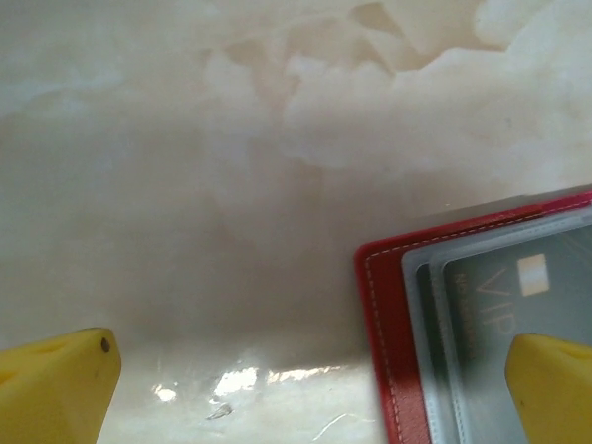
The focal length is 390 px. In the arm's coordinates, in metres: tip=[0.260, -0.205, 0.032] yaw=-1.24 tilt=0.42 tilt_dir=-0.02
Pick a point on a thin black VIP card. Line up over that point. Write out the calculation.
Thin black VIP card: pixel (553, 285)
Spot straight below the gripper: (302, 321)
Error right in the image ≈ 0.075 m
Error up in the image ≈ 0.010 m
Image right, in the arm's axes = (cos(yaw), sin(yaw)) = (cos(-1.24), sin(-1.24)) = (0.325, -0.946)
Image up, in the arm's axes = (-sin(yaw), cos(yaw)) = (0.946, 0.325)
Move = error right × image right + error up × image up = 0.075 × (0.325, -0.946) + 0.010 × (0.946, 0.325) = (0.034, -0.068) m
New position = tip + move = (0.260, -0.205) + (0.034, -0.068) = (0.294, -0.273) m
Length of the move = √(0.034² + (-0.068)²) = 0.076 m
Lined up already (within 0.02 m)? 0.076 ≥ 0.02, so no
